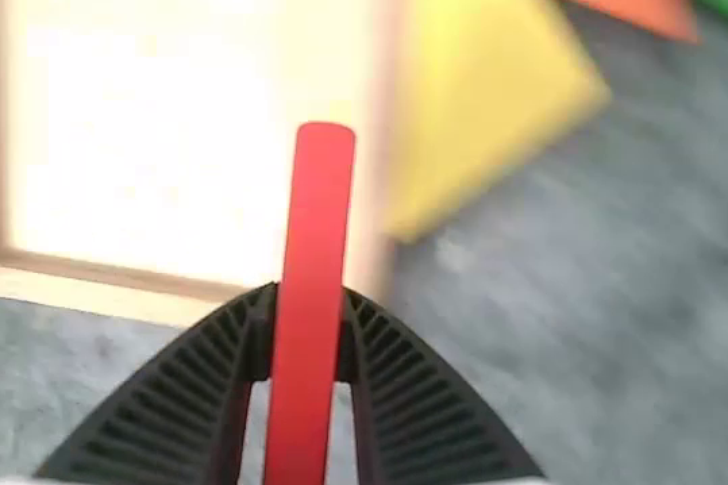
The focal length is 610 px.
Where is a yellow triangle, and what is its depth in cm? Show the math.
Pixel: (499, 76)
Edges: (402, 59), (597, 74)
Size in the image = sqrt((597 - 402)**2 + (74 - 59)**2) = 196 px
True size ~ 5.5 cm
Depth = focal length * true size / size in the image = 610 * 5.5 / 196 = 17.1 cm
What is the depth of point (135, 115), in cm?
17.8
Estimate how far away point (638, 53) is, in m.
0.168
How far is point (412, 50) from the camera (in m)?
0.168
